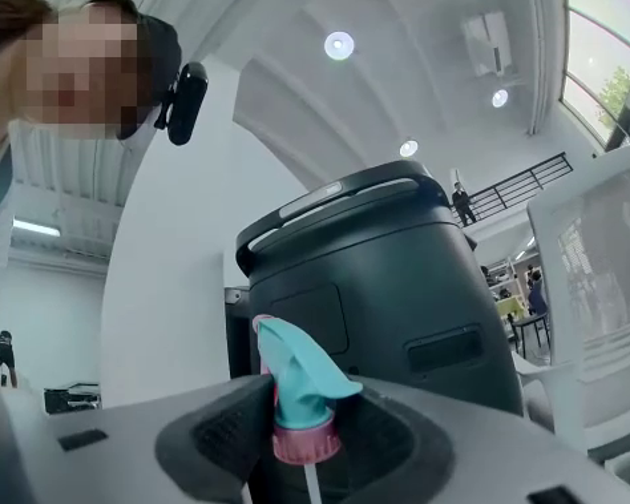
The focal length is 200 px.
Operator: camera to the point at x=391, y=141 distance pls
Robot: about 4.839 m
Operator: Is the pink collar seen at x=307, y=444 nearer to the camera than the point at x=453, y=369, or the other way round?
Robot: the pink collar seen at x=307, y=444
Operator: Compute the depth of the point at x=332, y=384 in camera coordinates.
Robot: about 0.083 m
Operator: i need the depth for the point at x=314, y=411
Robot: about 0.084 m
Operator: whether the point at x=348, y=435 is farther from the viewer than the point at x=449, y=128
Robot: nope
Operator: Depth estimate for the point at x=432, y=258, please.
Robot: about 0.313 m
